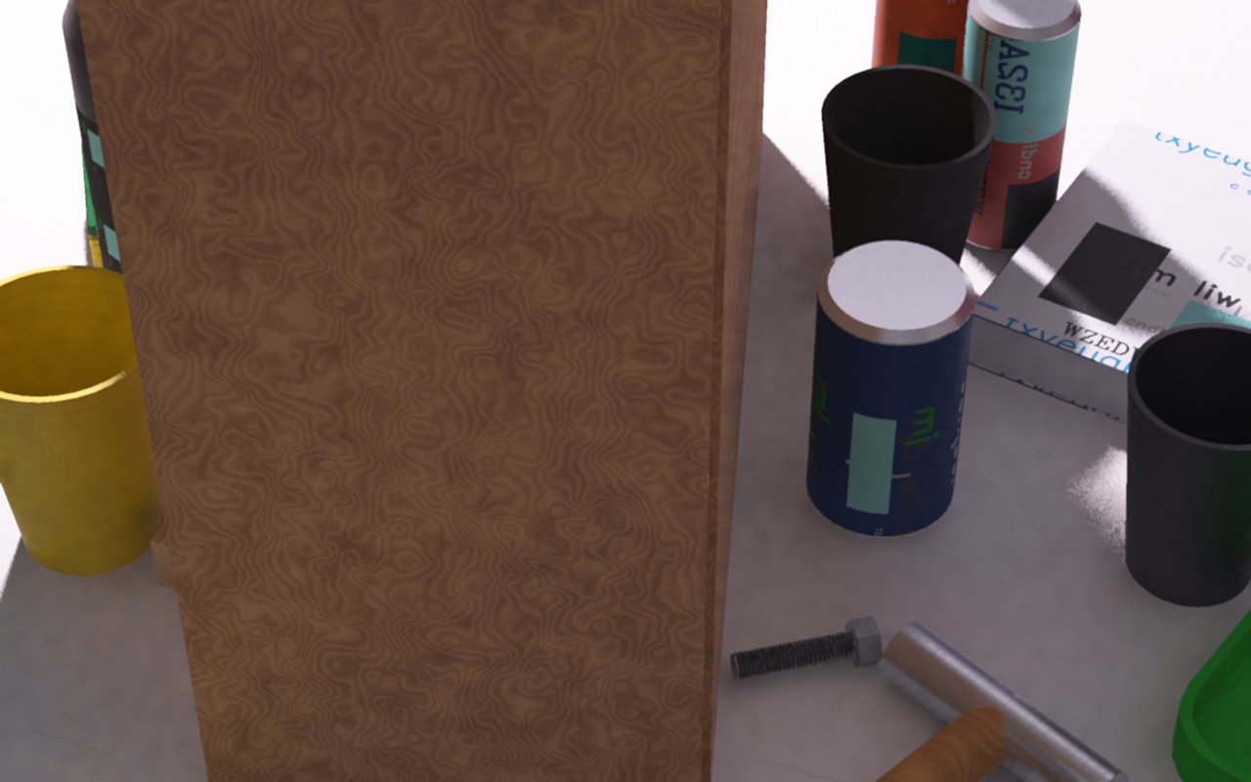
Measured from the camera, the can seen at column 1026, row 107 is one hundred twenty-six centimetres away.
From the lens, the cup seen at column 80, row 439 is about one hundred ten centimetres away.
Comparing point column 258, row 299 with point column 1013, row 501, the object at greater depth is point column 1013, row 501.
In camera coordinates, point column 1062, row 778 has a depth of one hundred five centimetres.
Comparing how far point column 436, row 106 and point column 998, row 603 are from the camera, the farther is point column 998, row 603.
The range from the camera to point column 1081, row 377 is one hundred twenty-three centimetres.
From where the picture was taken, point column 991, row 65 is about one hundred twenty-five centimetres away.
